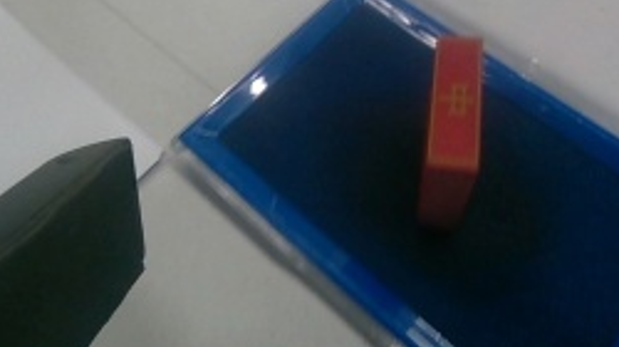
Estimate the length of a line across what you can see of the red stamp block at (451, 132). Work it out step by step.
True span ≈ 1.1 cm
Opposite edges: (427, 129), (481, 136)
Span in pixels = √((481 − 427)² + (136 − 129)²) = 54 px
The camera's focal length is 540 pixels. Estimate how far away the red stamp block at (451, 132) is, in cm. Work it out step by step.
Distance = focal length × true span ÷ span in pixels = 540 × 1.1 ÷ 54 = 11.0 cm
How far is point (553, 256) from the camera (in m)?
0.138
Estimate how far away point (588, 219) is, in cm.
14.2
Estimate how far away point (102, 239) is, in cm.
7.9
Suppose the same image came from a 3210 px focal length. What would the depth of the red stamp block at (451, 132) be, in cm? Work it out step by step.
Distance = focal length × true span ÷ span in pixels = 3210 × 1.1 ÷ 54 = 65.4 cm
